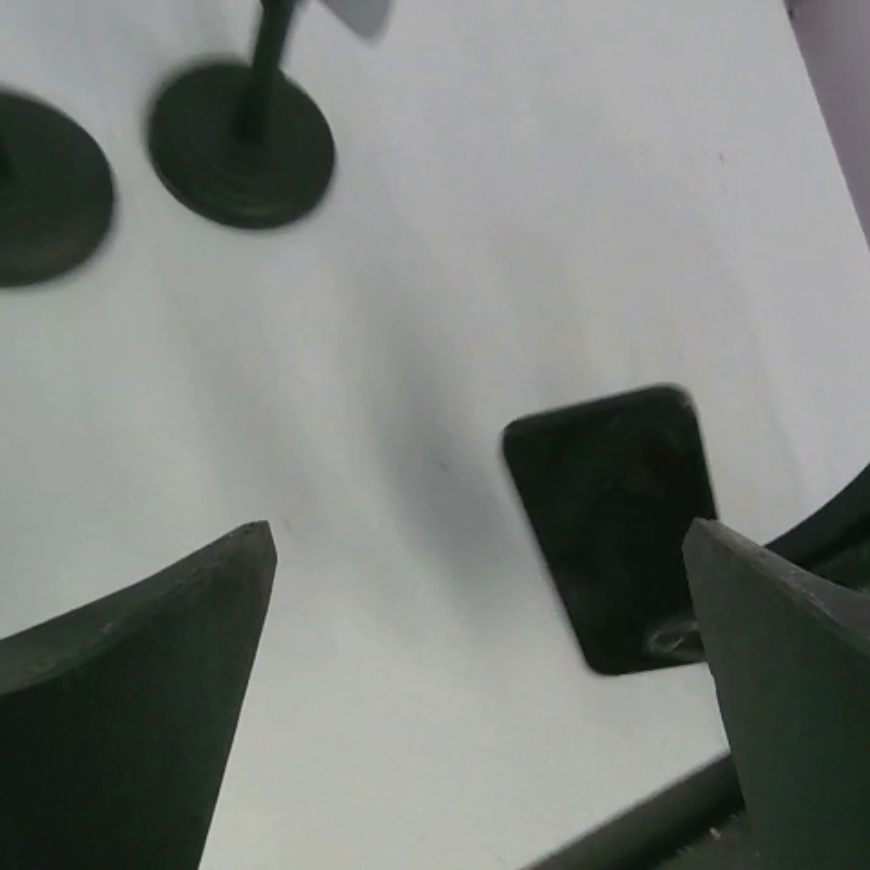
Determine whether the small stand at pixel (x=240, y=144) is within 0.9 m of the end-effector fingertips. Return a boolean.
true
